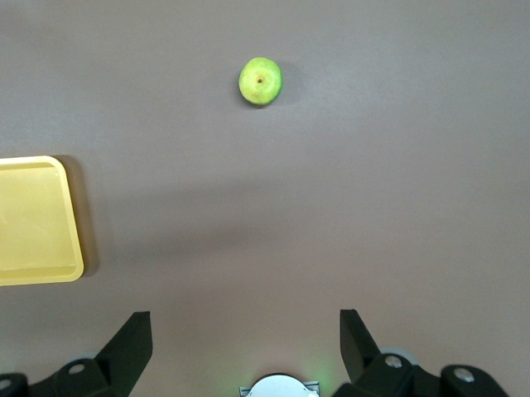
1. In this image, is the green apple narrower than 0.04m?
nope
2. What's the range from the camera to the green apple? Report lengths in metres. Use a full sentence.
The camera sees the green apple at a depth of 0.545m.
